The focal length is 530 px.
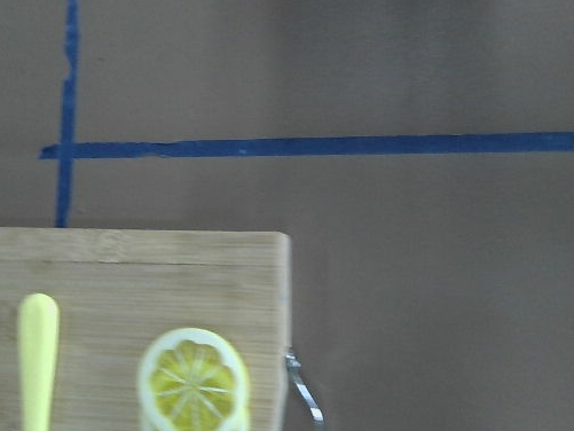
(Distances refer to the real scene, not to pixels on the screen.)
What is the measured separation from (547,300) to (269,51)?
0.647 ft

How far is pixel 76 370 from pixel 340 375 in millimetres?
147

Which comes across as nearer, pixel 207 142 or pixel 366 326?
pixel 366 326

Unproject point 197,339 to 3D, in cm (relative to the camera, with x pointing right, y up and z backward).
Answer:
(-4.6, -6.3, -26.8)

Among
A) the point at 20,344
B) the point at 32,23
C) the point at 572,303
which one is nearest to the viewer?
the point at 572,303

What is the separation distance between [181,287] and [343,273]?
8.6 centimetres

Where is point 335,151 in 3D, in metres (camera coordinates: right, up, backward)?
(0.026, 0.035, -0.289)

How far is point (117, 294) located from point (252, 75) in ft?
0.473

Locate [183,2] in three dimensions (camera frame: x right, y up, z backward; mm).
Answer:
(-61, 126, -314)

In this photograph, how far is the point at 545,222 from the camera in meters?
0.268

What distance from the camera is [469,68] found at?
28.1 cm

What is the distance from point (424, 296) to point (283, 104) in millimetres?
128

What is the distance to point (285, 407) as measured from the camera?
10.74 inches

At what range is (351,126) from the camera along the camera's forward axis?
28.9 cm

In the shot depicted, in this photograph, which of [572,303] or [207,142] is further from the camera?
[207,142]

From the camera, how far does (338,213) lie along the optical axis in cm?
28.5

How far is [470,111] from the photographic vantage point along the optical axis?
0.916 feet

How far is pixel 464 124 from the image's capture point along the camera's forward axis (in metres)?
0.279

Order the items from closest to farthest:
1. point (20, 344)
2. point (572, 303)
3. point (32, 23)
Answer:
point (572, 303), point (20, 344), point (32, 23)

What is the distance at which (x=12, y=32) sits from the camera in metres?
0.334

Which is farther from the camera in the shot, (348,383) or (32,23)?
(32,23)

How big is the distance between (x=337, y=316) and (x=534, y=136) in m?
0.136

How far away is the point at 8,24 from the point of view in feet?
1.098
